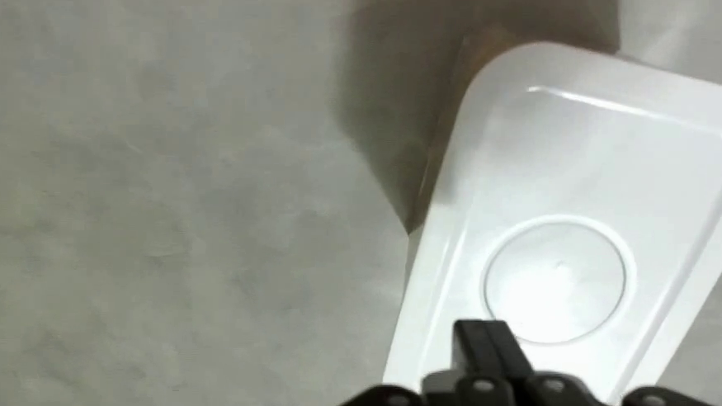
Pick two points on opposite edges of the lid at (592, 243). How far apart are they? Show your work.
Real span ≈ 10.7 cm
Edges: (429, 201), (718, 277)
Span in pixels = sqrt((718 - 429)^2 + (277 - 201)^2) = 299 px
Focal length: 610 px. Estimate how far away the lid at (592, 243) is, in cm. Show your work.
Depth = focal length * real span / span in pixels = 610 * 10.7 / 299 = 21.8 cm
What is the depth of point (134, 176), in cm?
39.6
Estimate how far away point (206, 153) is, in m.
0.383
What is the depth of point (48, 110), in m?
0.380
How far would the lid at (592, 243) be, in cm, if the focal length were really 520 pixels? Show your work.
Depth = focal length * real span / span in pixels = 520 * 10.7 / 299 = 18.6 cm
